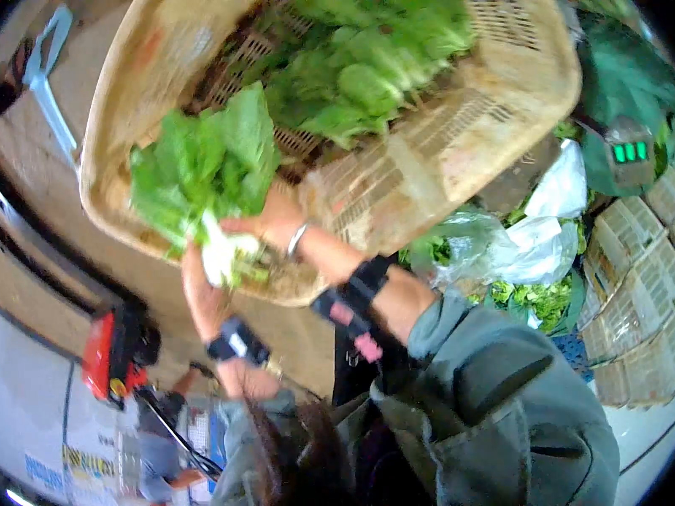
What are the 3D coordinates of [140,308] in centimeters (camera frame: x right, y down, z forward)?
(-96.0, 27.3, 97.9)

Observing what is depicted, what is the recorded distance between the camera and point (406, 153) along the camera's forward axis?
0.453 m

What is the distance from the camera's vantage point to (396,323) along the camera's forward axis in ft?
0.934

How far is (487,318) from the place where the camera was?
0.225 m

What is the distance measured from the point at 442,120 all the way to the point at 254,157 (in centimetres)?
34.3

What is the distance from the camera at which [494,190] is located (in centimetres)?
69.0

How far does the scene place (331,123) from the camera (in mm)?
471

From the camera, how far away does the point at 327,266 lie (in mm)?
285

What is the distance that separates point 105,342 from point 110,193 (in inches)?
40.21

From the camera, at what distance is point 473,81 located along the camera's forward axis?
35.8 centimetres

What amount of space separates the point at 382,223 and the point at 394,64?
303 millimetres

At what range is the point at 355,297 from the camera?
0.929ft

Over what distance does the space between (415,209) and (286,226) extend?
21.2 centimetres

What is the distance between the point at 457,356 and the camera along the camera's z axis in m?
0.215

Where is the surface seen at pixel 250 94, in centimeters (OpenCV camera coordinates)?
(-11.2, -21.0, 28.1)

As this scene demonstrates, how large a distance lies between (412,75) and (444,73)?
0.240ft

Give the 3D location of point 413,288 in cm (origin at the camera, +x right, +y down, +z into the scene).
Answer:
(8.4, 3.8, 27.5)

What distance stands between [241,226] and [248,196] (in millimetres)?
43
